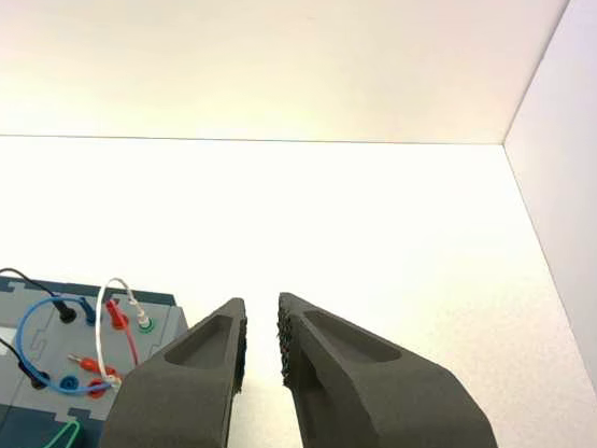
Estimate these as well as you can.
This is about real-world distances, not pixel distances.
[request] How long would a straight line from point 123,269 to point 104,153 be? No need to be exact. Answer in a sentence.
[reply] The real-world distance between point 123,269 and point 104,153 is approximately 20 cm.
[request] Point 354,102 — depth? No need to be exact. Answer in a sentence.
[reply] Point 354,102 has a depth from the camera of 59 cm.
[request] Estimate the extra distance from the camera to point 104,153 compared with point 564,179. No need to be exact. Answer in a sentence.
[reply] Point 104,153 is farther from the camera than point 564,179 by 11 cm.
